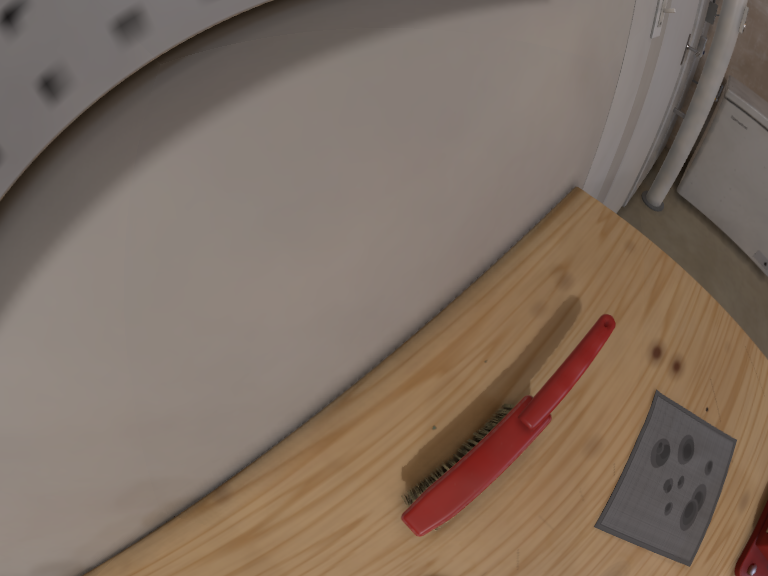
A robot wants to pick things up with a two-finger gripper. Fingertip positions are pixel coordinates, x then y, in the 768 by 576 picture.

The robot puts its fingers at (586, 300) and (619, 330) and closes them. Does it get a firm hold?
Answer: No

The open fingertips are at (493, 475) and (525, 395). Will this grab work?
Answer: No

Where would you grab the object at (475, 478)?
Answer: [[500, 404], [541, 444]]

